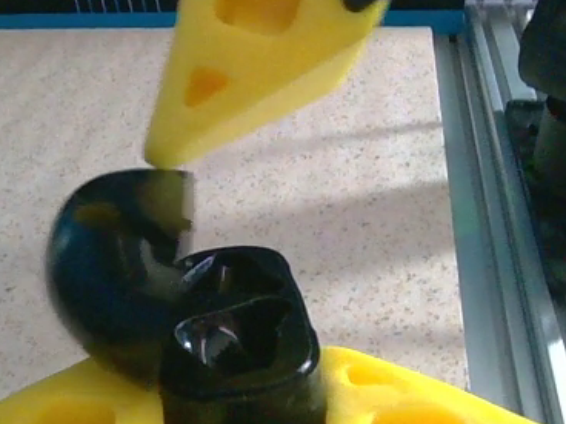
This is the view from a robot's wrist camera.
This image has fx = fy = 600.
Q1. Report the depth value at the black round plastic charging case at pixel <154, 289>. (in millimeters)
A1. 67 mm

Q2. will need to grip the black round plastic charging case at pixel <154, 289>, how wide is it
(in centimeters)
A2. 1.6 cm

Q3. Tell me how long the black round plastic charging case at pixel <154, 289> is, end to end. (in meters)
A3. 0.024 m

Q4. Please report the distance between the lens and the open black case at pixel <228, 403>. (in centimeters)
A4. 6.2 cm

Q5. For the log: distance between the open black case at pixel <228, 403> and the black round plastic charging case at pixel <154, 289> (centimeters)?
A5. 1.5 cm

